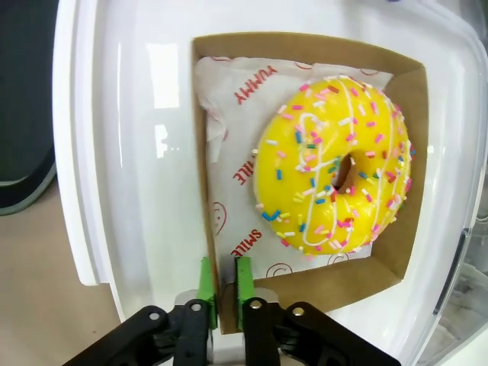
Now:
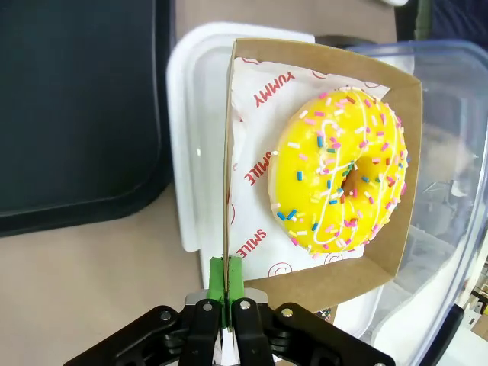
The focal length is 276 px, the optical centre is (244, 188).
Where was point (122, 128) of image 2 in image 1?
[26, 81]
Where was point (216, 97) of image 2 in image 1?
[161, 26]
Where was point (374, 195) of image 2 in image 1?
moved
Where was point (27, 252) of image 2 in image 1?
out of view
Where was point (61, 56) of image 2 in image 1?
out of view
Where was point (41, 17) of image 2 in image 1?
out of view
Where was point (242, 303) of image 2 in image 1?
on the gripper
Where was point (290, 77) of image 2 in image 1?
moved
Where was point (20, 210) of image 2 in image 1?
out of view
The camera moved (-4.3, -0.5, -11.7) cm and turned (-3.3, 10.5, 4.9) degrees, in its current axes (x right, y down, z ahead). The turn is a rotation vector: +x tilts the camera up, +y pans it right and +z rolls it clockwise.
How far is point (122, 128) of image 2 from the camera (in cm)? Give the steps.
Match in image 1: (26, 81)
Lens distortion: too large to triangulate
Depth ≈ 19.7 cm
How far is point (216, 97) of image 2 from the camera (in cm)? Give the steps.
Match in image 1: (161, 26)
Lens distortion: too large to triangulate
Depth ≈ 21.6 cm
